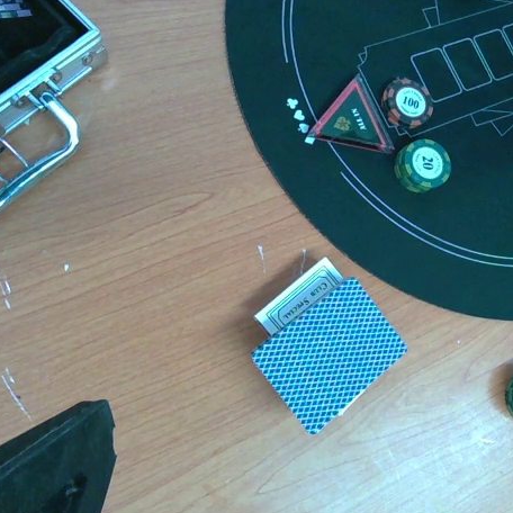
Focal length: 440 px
which way in the cam pic up or down so the jaws face the case at (x=20, y=62)

up

Tell me the up/down offset of the red triangular marker at (x=351, y=122) relative to the end effector's line of sight in the wrist image. [cm]

3.1 up

Left or right: which way must the jaws travel to line up with the red triangular marker at (x=351, y=122)?

right

How far is the case at (x=20, y=62) laterally from where the fingertips are, in cm?

18.4 left

Along the gripper's pointing direction, how far is the fingertip plane from the red triangular marker at (x=351, y=122), in cm?

29.6

Give the depth of the case at (x=20, y=62) relative to the camera. [cm]

27.1

